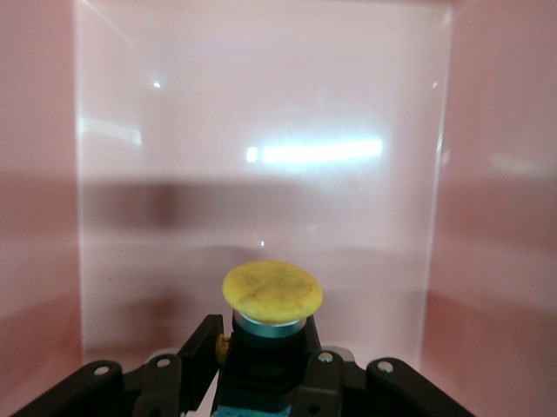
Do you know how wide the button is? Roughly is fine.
About 4 centimeters

